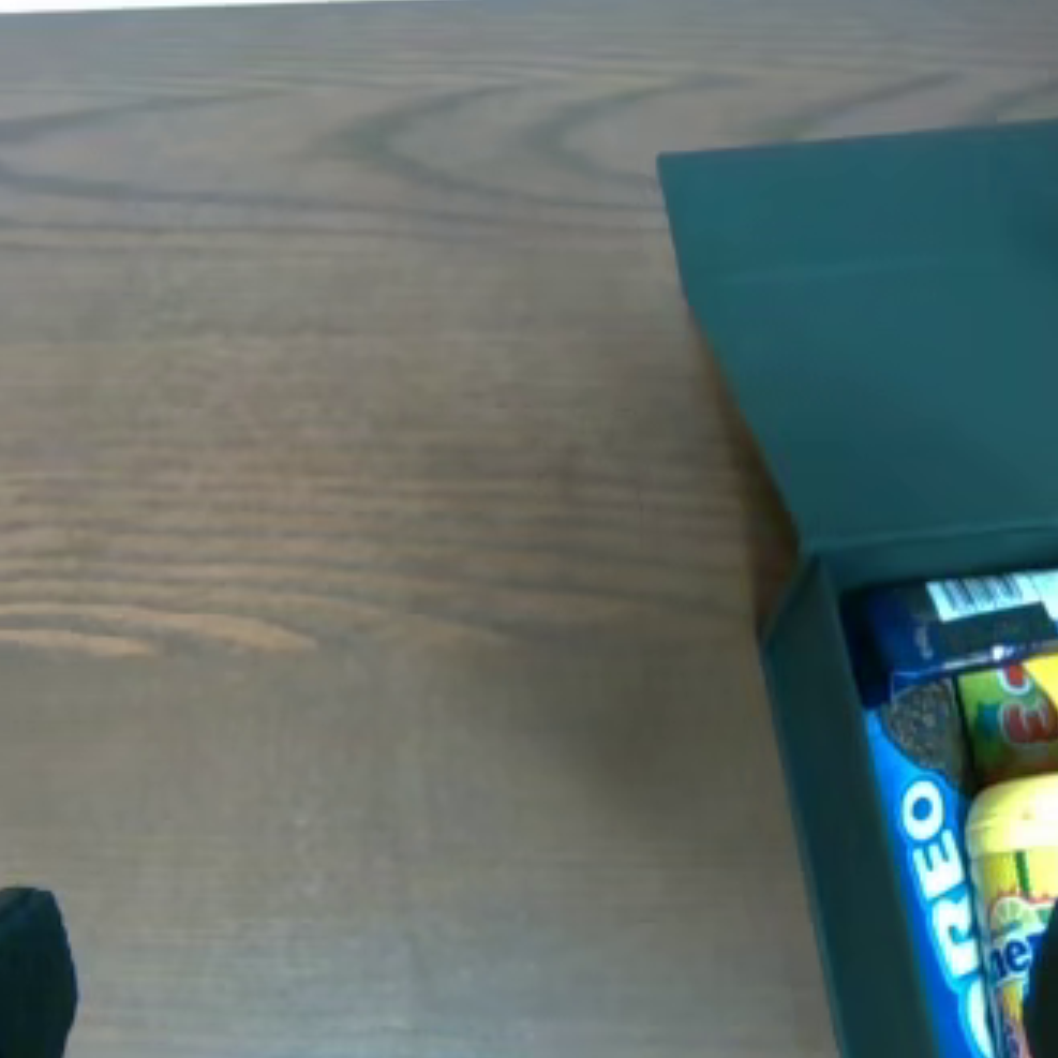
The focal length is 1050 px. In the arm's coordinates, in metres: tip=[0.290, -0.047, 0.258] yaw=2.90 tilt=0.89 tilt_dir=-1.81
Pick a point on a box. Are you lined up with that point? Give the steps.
Box: pixel (1017, 413)
Going straight down, the gripper lands at: (531, 1026)
Error right in the image ≈ 0.169 m
Error up in the image ≈ 0.199 m
Image right, in the arm's axes = (cos(yaw), sin(yaw)) = (cos(2.90), sin(2.90)) = (-0.971, 0.239)
Image up, in the arm's axes = (-sin(yaw), cos(yaw)) = (-0.239, -0.971)
Move = error right × image right + error up × image up = 0.169 × (-0.971, 0.239) + 0.199 × (-0.239, -0.971) = (-0.212, -0.153) m
Target = tip + move = (0.290, -0.047) + (-0.212, -0.153) = (0.078, -0.200) m
Length of the move = √((-0.212)² + (-0.153)²) = 0.261 m
Lined up (within 0.02 m)? 0.261 ≥ 0.02, so no
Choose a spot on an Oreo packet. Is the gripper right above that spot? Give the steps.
Oreo packet: pixel (959, 625)
Going straight down, the gripper lands at: (531, 1026)
Error right in the image ≈ 0.130 m
Error up in the image ≈ 0.112 m
Image right, in the arm's axes = (cos(yaw), sin(yaw)) = (cos(2.90), sin(2.90)) = (-0.971, 0.239)
Image up, in the arm's axes = (-sin(yaw), cos(yaw)) = (-0.239, -0.971)
Move = error right × image right + error up × image up = 0.130 × (-0.971, 0.239) + 0.112 × (-0.239, -0.971) = (-0.153, -0.078) m
Target = tip + move = (0.290, -0.047) + (-0.153, -0.078) = (0.137, -0.125) m
Length of the move = √((-0.153)² + (-0.078)²) = 0.172 m
Lined up (within 0.02 m)? 0.172 ≥ 0.02, so no
